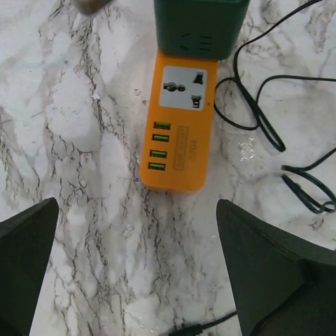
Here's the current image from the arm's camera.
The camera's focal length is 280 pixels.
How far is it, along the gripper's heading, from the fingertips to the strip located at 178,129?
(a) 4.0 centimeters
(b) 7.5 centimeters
(b)
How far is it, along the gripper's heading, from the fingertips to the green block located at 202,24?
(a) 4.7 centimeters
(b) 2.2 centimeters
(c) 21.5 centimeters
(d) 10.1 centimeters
(d)
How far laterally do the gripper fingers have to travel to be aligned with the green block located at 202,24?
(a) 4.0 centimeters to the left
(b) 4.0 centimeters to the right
(b)
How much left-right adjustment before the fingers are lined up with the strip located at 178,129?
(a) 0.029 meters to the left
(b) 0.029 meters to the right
(b)
